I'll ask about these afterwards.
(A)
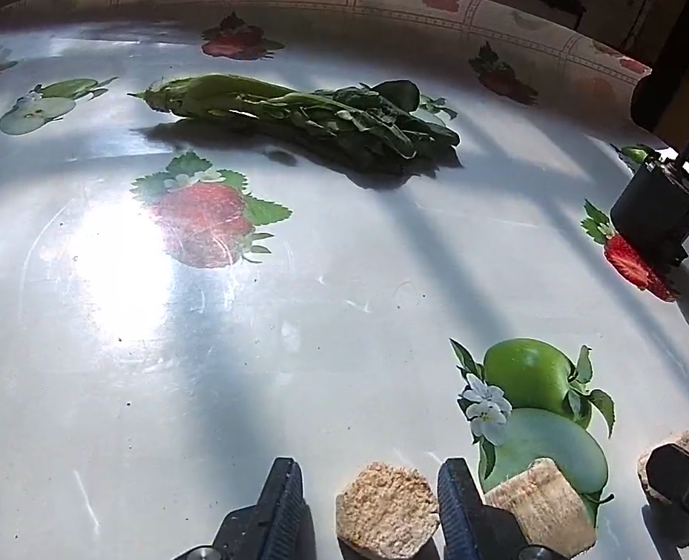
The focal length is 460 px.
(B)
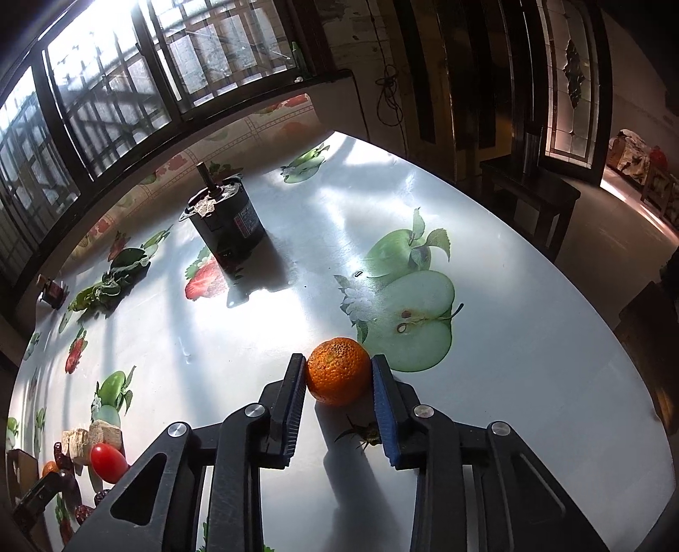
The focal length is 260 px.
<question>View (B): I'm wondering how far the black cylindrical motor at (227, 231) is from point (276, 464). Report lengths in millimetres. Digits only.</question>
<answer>191</answer>
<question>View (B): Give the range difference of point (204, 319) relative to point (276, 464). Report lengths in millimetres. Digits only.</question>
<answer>124</answer>
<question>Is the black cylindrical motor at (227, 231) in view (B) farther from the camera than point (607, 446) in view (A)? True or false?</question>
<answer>True</answer>
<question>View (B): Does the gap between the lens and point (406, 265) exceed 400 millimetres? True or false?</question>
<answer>False</answer>
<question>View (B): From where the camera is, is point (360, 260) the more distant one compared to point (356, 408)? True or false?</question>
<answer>True</answer>
